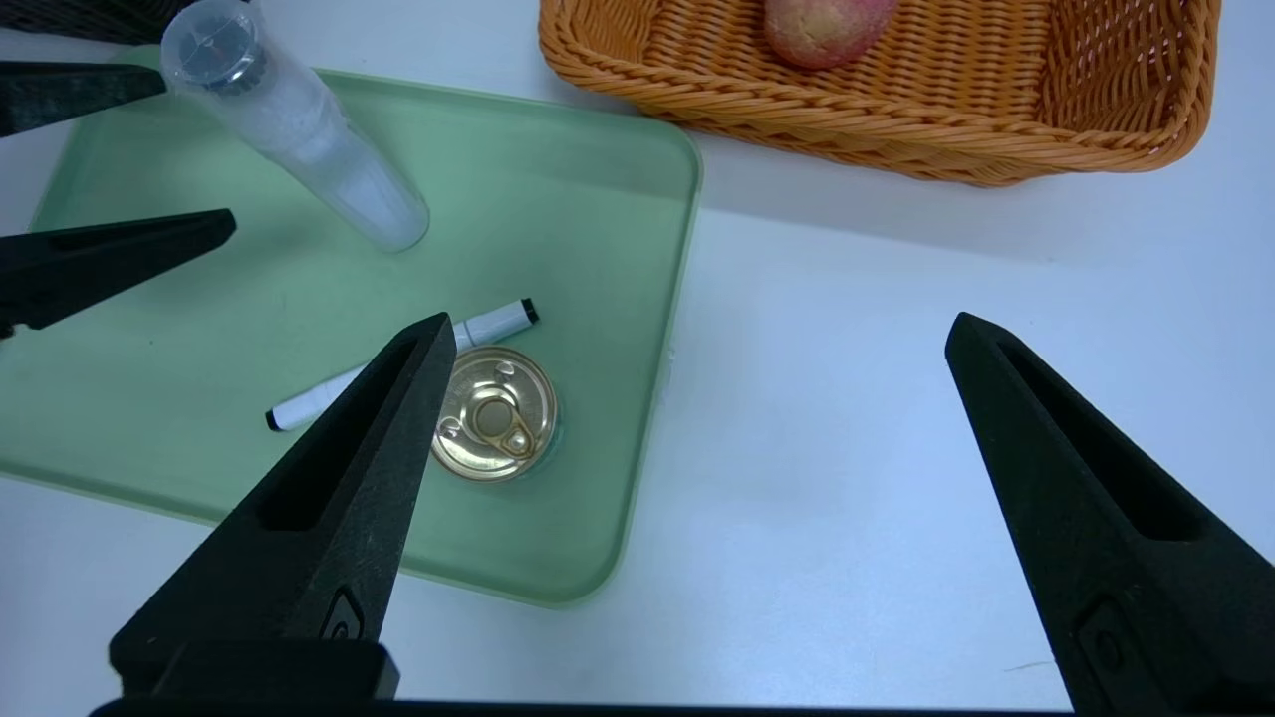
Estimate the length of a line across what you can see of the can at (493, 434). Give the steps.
Actual size ~ 6.3 cm
Edge pixels: (480, 481), (518, 353)
Size in the image = sqrt((518 - 480)**2 + (481 - 353)**2) = 134 px
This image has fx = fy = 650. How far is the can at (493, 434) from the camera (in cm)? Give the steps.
Distance = focal length * actual size / size in the image = 650 * 6.3 / 134 = 30.6 cm
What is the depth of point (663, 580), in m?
0.322
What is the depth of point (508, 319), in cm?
34.1
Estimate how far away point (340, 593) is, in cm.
7.3
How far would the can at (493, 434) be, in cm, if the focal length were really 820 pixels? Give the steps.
Distance = focal length * actual size / size in the image = 820 * 6.3 / 134 = 38.6 cm
